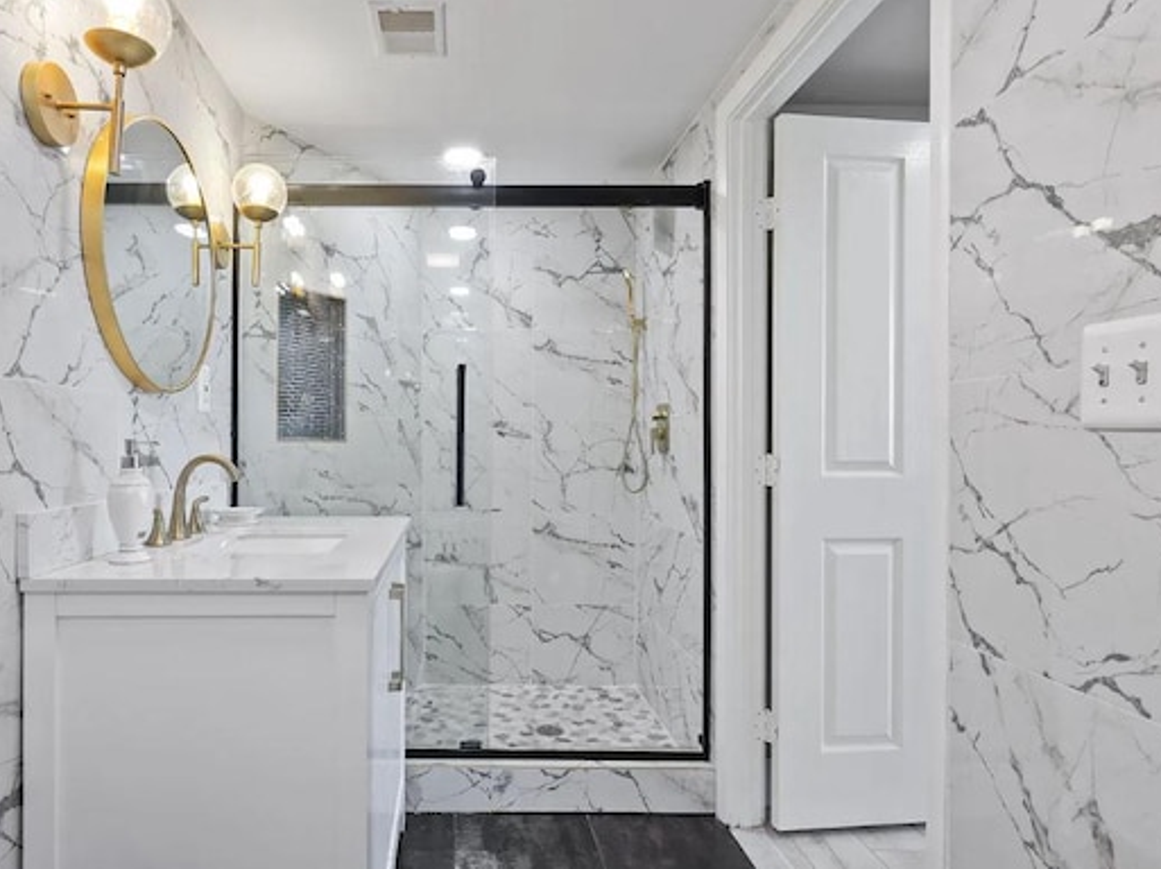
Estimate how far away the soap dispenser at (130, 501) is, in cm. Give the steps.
Opposite edges: (130, 439), (130, 563)
Actual size ≈ 25.2 cm
Apparent size = 563 - 439 = 124 px
Focal length ≈ 760 px
Distance from the camera = focal length × actual size / apparent size = 760 × 25.2 / 124 = 154.5 cm
